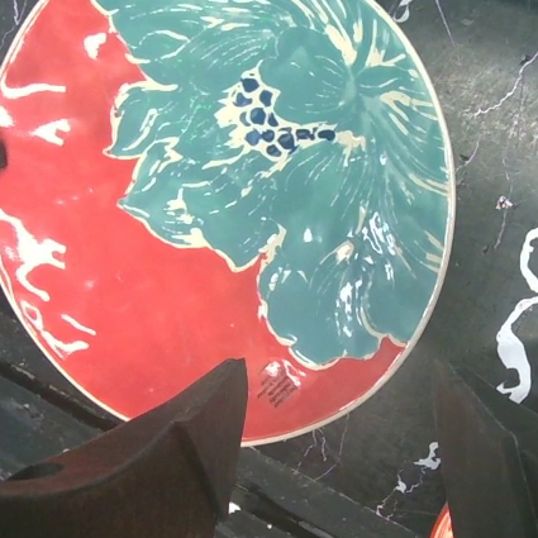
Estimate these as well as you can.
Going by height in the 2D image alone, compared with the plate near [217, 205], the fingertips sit lower.
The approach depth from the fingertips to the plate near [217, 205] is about 11.1cm.
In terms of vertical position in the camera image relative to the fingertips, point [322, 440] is further down.
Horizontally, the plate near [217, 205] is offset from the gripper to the left.
